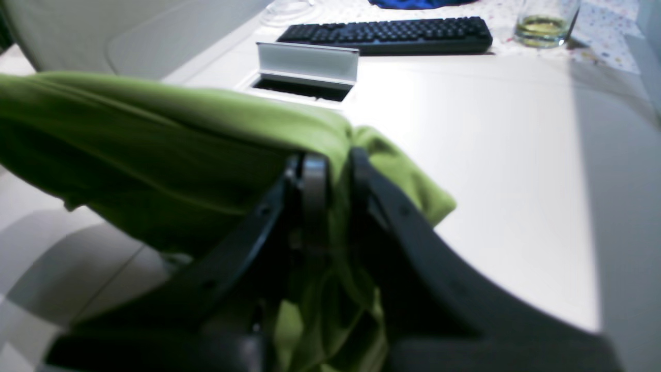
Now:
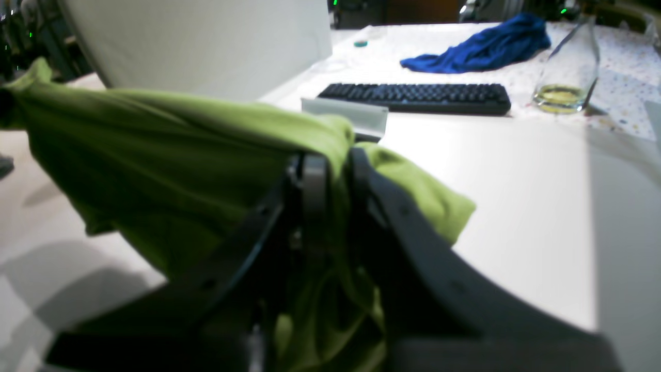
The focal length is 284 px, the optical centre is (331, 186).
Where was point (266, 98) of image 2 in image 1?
[219, 45]
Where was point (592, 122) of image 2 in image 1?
[575, 55]
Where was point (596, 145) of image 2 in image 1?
[581, 81]
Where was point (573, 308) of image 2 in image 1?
[568, 258]
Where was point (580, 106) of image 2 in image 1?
[562, 39]
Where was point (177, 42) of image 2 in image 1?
out of view
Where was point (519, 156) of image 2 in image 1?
[503, 97]
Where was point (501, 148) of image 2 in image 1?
[484, 89]
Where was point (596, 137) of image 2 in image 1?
[581, 72]
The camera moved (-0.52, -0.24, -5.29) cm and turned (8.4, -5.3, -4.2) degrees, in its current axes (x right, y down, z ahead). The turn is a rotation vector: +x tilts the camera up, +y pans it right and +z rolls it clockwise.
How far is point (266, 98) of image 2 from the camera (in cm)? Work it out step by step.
In image 1: (219, 45)
Lens distortion: small
Corrected for the turn = (219, 45) rotated by (-8.4, 5.3, 4.2) degrees = (262, 91)
Shift in y = 91 - 98 = -7 px, too small to triangulate
Estimated depth ≈ 80.3 cm
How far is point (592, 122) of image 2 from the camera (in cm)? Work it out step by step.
In image 1: (575, 55)
Lens distortion: small
Corrected for the turn = (575, 55) rotated by (-8.4, 5.3, 4.2) degrees = (618, 113)
Shift in x = 618 - 592 = 26 px
Pixels from centre = 618 - 331 = 287 px
Depth = (focal length × move right - pixels from centre × move ahead) / shift = (284 × (-0.52) - 287 × (-5.29)) / 26 = (-147.68 - (-1518.23)) / 26 = 1370.55 / 26 = 52.7 cm
